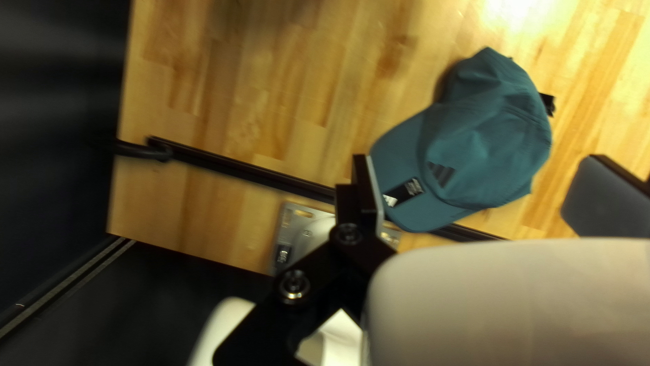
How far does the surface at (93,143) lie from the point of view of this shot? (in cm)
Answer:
50.7
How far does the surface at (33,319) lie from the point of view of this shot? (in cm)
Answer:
64.4
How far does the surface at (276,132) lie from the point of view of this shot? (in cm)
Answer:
52.8
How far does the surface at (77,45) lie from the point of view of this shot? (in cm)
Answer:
52.7
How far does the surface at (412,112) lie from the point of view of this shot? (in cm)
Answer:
51.1
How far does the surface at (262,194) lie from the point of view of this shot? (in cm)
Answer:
55.3
